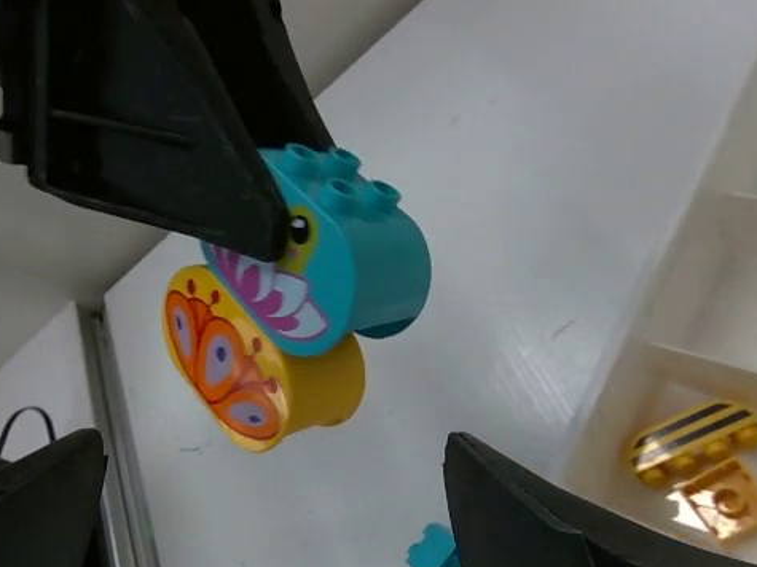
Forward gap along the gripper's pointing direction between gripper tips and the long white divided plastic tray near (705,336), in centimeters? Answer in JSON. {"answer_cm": 16.2}
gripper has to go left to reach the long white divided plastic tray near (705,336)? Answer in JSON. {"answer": false}
